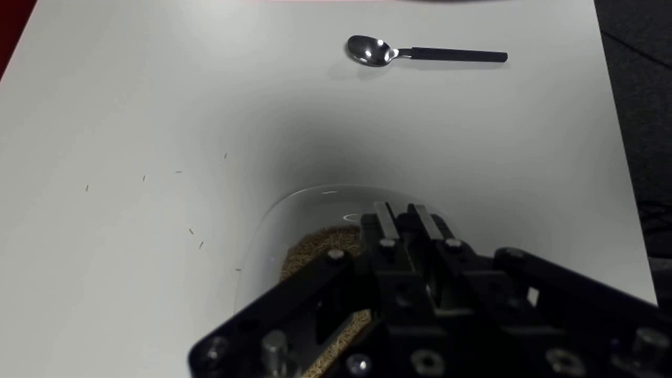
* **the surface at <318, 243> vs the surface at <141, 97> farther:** The surface at <141, 97>.
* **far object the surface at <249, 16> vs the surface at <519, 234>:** The surface at <249, 16>.
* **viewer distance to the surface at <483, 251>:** 14 inches.
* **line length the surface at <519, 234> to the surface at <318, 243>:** 8 inches.
